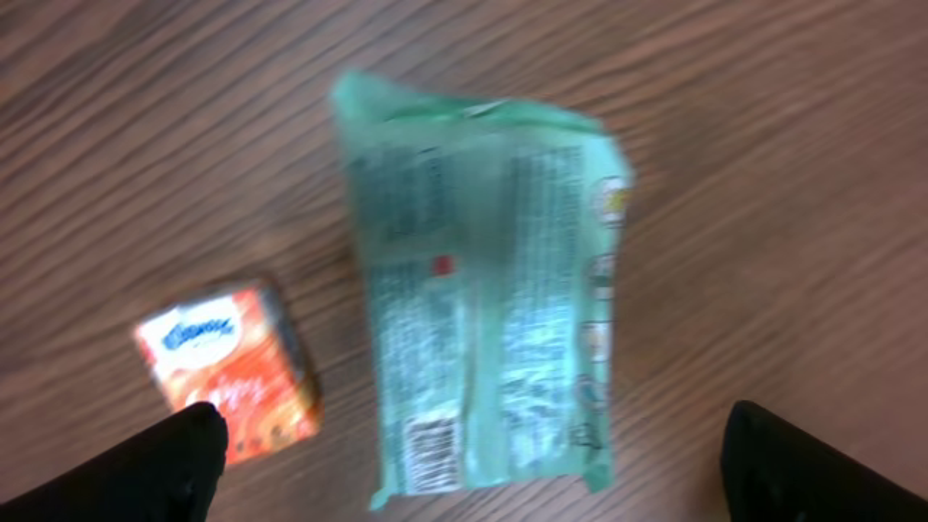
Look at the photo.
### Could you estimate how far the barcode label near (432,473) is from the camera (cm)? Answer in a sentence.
From where the picture was taken, the barcode label near (432,473) is about 14.0 centimetres away.

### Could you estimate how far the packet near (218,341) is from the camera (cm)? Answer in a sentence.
From where the picture was taken, the packet near (218,341) is about 19.6 centimetres away.

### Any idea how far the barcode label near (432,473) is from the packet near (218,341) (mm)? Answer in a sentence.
The distance of the barcode label near (432,473) from the packet near (218,341) is about 113 millimetres.

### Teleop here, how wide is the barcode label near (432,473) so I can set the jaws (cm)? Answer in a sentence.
For the barcode label near (432,473), the width is 1.5 centimetres.

